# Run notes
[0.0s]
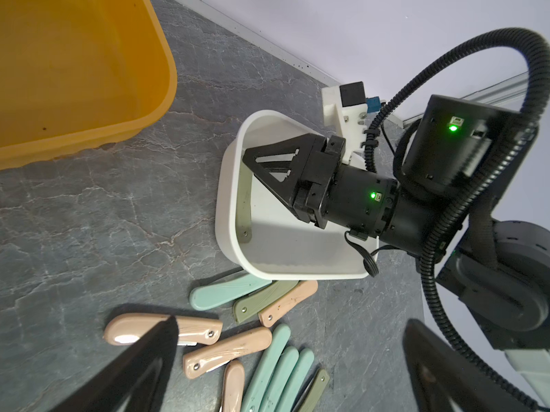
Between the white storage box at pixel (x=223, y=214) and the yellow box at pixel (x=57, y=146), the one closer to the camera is the yellow box.
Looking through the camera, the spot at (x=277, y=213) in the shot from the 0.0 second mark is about 32 cm away.
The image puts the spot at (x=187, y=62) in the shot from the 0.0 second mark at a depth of 26 cm.
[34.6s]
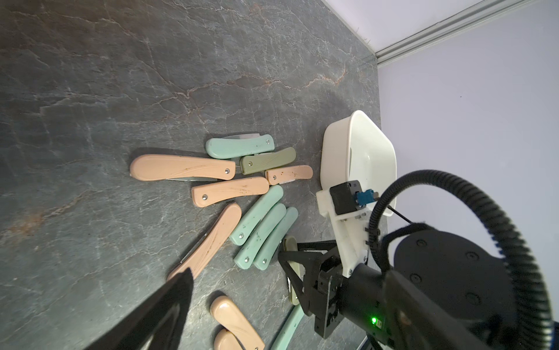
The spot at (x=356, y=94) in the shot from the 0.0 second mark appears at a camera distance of 20 cm.
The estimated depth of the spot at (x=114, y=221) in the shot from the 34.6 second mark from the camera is 16 cm.
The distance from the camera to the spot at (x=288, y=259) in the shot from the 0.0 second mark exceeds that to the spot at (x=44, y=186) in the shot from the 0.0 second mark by 14 cm.
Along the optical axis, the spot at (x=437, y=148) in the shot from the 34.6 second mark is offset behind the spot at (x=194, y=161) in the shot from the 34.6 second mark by 37 cm.
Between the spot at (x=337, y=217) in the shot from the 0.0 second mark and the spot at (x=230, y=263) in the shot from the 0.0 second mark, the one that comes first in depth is the spot at (x=337, y=217) in the shot from the 0.0 second mark.
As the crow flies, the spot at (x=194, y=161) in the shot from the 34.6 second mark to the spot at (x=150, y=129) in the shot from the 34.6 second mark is 5 cm.
